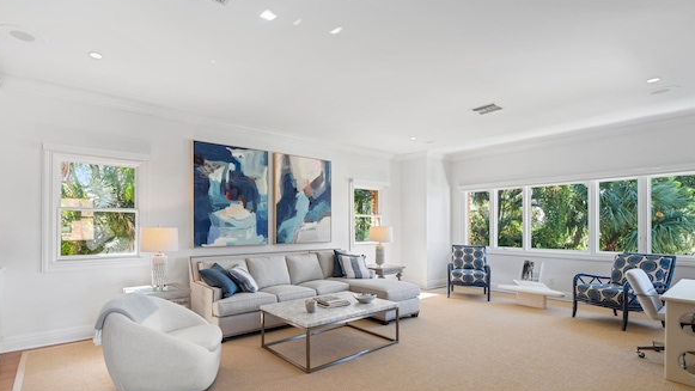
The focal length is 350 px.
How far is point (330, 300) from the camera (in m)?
3.729
